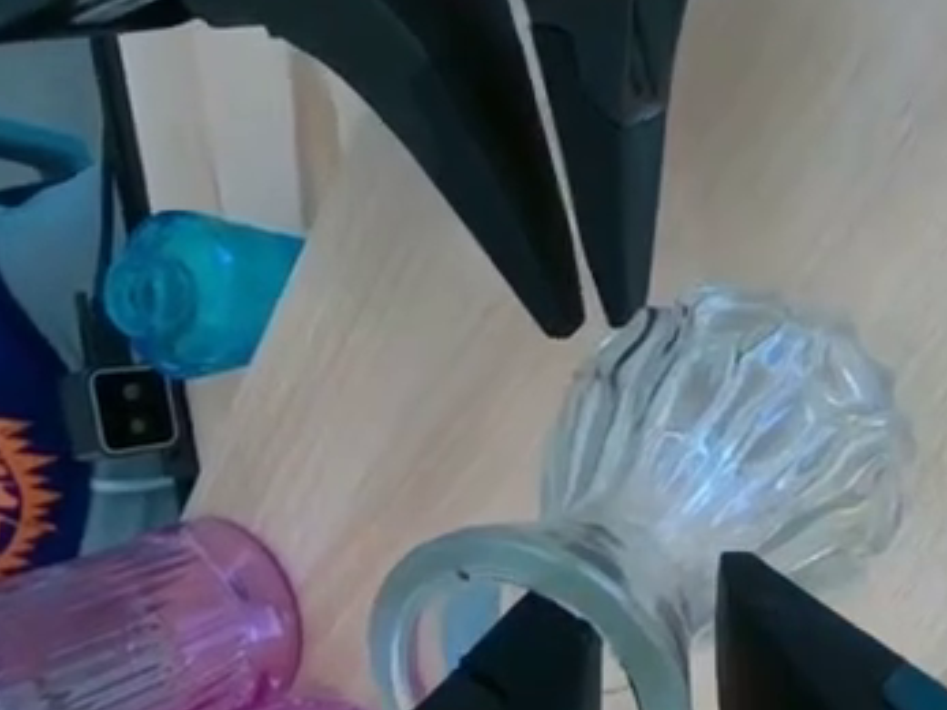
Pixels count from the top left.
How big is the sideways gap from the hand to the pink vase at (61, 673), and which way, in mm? left: 132 mm
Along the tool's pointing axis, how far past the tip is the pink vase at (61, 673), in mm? 80 mm
